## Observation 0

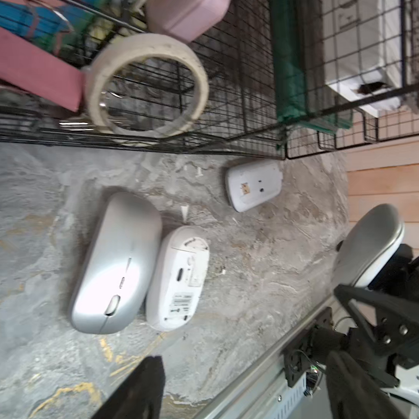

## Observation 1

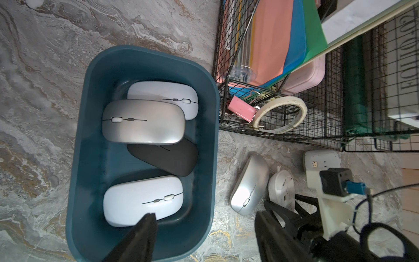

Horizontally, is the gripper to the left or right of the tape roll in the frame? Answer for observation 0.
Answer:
right
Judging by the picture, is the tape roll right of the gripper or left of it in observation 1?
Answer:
right
